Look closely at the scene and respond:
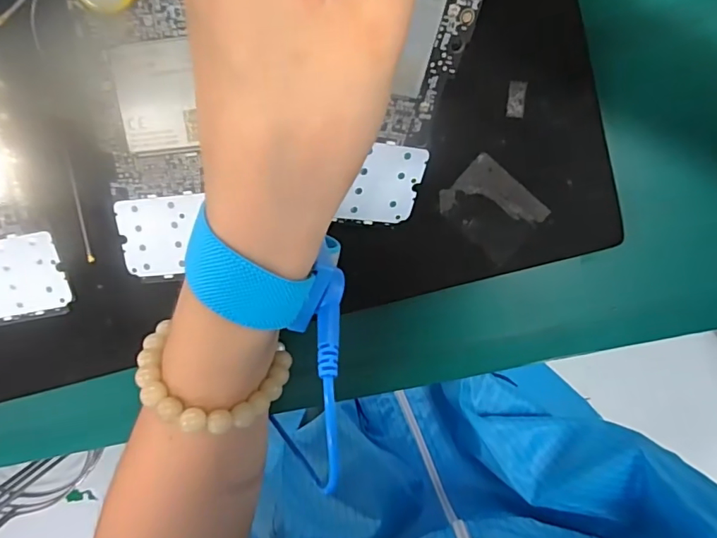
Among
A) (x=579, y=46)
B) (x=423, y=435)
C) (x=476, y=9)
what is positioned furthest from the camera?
(x=423, y=435)

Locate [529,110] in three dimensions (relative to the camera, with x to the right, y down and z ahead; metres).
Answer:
(0.070, -0.065, 0.200)

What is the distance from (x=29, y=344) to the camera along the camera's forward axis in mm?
219

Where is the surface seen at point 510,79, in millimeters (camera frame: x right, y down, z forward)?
(62, -77, 198)

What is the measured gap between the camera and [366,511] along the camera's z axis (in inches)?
11.37

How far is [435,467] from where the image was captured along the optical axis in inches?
14.31

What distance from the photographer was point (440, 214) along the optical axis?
0.680 ft

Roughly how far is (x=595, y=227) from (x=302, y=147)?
0.473 feet

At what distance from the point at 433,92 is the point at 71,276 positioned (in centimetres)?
16.7

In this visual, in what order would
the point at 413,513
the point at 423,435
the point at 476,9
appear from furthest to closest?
the point at 423,435 → the point at 413,513 → the point at 476,9

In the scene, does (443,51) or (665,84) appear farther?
(665,84)

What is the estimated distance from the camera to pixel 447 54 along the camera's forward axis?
170mm

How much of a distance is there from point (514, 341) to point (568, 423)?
0.06m

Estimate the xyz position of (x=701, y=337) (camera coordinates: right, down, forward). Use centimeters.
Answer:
(66.7, 13.3, 95.3)

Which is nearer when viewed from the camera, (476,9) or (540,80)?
(476,9)

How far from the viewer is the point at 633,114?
0.24 meters

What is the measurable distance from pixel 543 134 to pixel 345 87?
0.11 m

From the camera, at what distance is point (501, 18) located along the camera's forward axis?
0.19 meters

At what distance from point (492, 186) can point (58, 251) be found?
0.18m

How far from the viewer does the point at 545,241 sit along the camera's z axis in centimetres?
21.0

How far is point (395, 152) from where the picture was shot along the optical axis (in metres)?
0.19

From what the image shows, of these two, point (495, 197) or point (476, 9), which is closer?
point (476, 9)

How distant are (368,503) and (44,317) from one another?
0.663 feet
